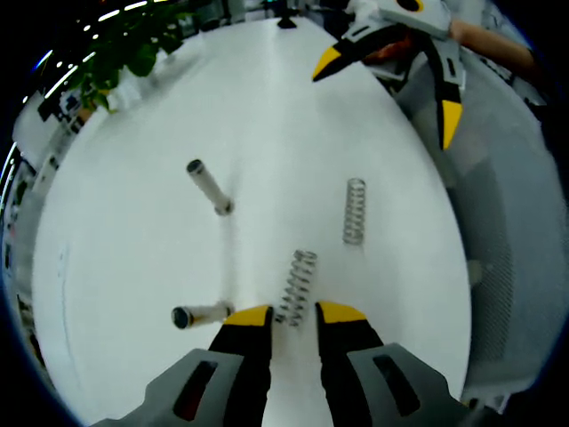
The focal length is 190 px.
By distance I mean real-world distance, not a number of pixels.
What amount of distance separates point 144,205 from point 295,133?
0.596ft

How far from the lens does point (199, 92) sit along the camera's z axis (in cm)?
24.9

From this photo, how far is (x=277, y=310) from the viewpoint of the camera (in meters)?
0.12

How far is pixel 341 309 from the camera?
97 mm

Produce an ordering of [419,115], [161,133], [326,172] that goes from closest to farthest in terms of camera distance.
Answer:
[326,172]
[419,115]
[161,133]

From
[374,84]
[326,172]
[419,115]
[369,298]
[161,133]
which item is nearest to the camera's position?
[369,298]

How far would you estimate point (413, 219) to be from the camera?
0.461 feet

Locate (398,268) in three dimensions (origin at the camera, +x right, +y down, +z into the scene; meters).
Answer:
(0.084, 0.039, 0.125)

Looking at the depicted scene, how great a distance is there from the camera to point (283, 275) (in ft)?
0.42

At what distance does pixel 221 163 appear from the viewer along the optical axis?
17.4 cm

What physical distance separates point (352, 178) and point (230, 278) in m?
0.13

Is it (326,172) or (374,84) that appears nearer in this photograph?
(326,172)

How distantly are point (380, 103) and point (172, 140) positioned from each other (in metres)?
0.29

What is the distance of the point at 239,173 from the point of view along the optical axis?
0.547ft

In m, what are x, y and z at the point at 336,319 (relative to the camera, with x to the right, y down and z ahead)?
(0.024, 0.054, 0.087)

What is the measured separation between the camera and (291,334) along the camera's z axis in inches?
4.41

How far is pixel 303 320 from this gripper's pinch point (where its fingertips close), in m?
0.01

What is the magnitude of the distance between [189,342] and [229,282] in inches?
2.51

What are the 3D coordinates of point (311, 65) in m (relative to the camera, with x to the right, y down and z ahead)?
(0.040, -0.287, 0.269)

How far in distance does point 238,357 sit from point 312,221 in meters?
0.11

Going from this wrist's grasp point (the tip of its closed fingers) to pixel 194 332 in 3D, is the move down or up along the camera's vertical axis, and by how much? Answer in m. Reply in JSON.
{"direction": "down", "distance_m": 0.029}

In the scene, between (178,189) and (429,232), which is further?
(178,189)

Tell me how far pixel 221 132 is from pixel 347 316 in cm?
21.6

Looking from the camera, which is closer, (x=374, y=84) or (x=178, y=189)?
(x=178, y=189)

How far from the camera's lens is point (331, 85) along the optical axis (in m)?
0.23

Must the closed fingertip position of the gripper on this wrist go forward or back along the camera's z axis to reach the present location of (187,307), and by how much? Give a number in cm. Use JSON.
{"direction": "back", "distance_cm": 4.2}

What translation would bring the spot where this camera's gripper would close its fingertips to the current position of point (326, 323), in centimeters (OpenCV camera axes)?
(1.5, -0.4, -3.0)
